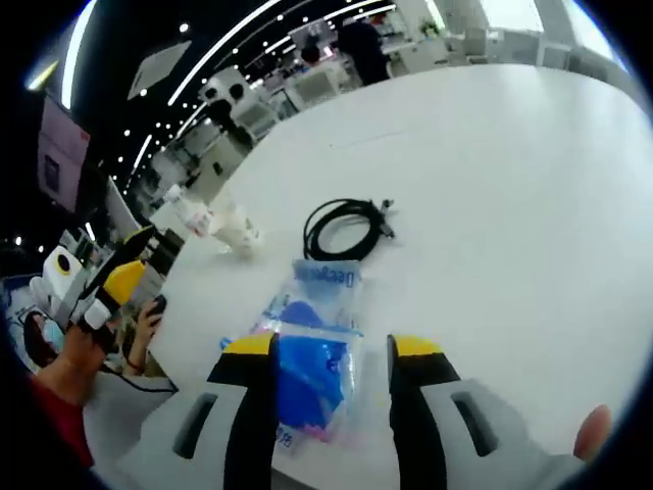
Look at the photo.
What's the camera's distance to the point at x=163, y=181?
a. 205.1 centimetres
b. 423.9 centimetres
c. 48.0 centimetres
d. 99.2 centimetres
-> b
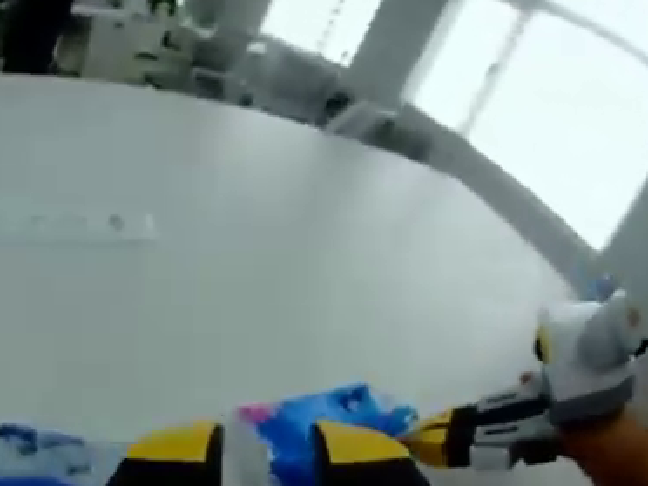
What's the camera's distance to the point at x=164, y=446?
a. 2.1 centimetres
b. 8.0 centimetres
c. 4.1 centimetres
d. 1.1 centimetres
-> b
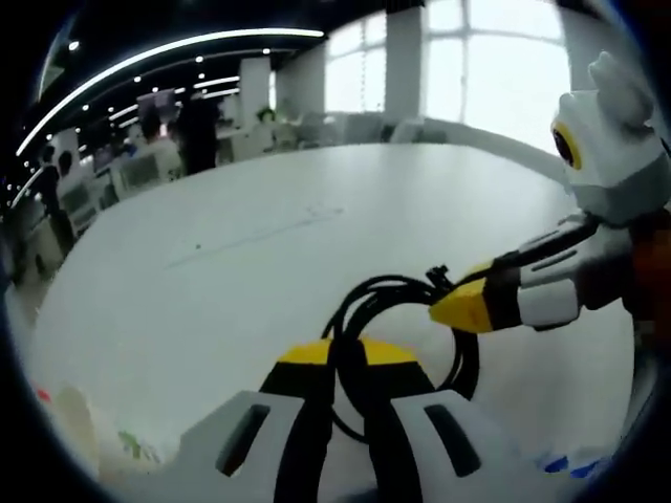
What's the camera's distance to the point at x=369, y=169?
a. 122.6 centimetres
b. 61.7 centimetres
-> b
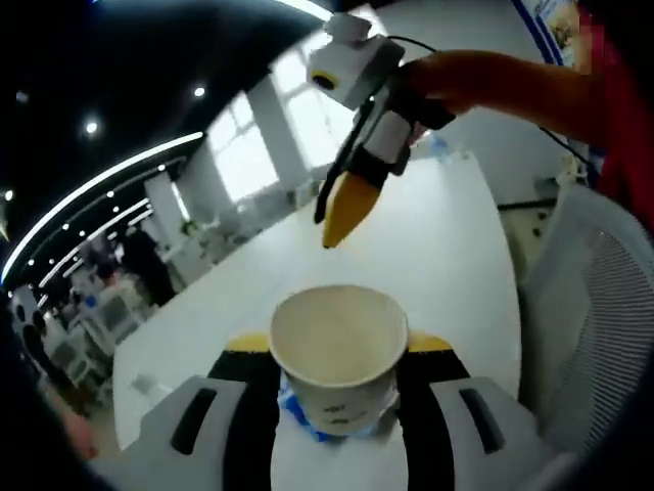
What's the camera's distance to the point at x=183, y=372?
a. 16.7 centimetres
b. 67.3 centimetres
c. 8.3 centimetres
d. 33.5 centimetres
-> d
